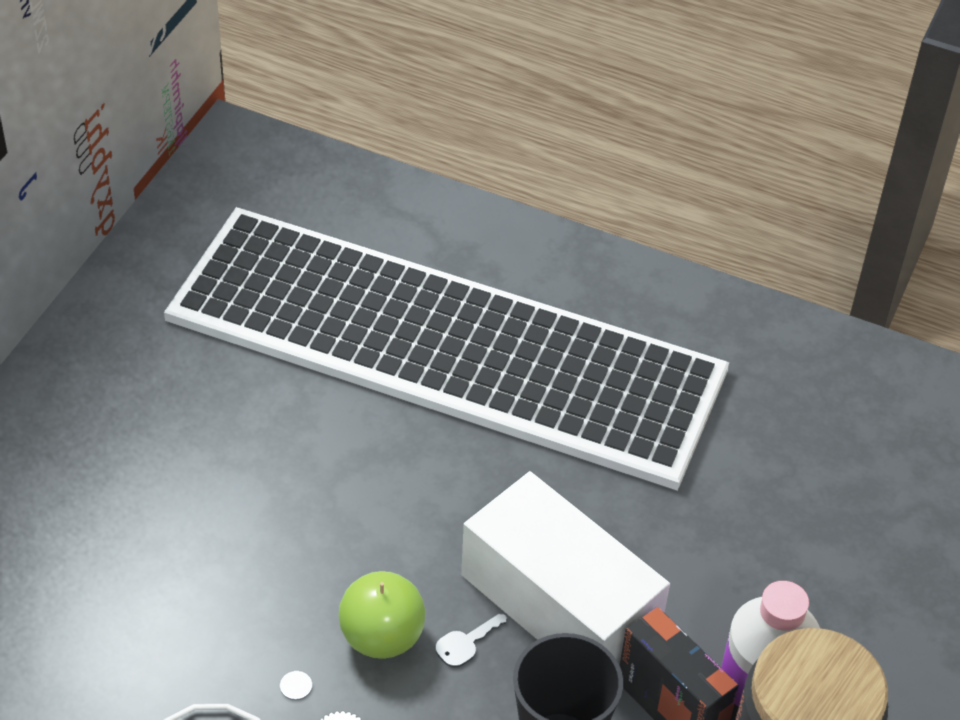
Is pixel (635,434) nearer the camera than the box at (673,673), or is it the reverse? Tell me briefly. Should be the box at (673,673).
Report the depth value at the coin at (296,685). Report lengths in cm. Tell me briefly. 138cm.
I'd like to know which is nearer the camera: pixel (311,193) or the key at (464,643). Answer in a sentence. That's the key at (464,643).
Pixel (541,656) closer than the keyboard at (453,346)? Yes
